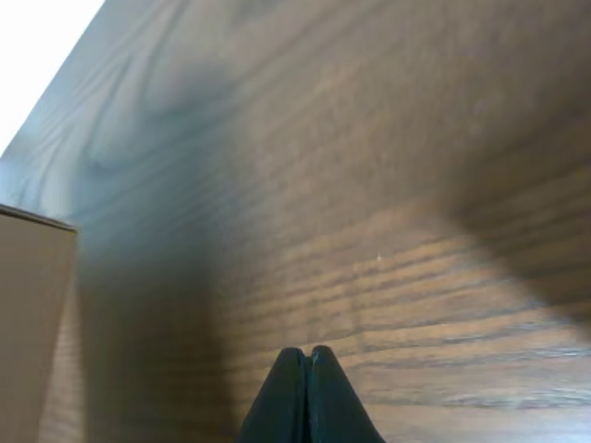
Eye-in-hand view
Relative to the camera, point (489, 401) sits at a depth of 12.6 centimetres.
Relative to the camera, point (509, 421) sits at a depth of 12.2 centimetres.
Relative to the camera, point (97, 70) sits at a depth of 32.3 centimetres.
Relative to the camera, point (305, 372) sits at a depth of 8.6 centimetres.
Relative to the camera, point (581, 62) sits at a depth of 11.1 centimetres.
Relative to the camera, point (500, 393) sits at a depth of 12.4 centimetres.
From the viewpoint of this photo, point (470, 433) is 13.0 centimetres away.
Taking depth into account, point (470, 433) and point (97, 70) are 32.1 centimetres apart.
